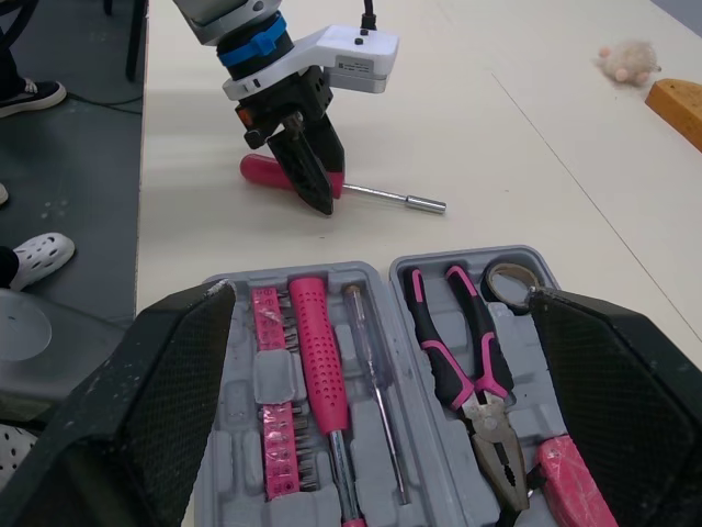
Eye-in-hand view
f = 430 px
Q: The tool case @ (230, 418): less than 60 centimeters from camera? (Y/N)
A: Y.
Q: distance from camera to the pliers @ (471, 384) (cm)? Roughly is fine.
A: 25 centimeters.
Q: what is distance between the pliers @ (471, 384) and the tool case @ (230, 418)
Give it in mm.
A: 140 millimeters.
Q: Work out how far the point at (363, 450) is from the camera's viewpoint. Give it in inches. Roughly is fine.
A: 9 inches.
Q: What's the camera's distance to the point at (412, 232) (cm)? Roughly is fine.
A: 35 centimeters.
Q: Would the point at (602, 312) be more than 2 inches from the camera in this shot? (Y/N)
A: Y.
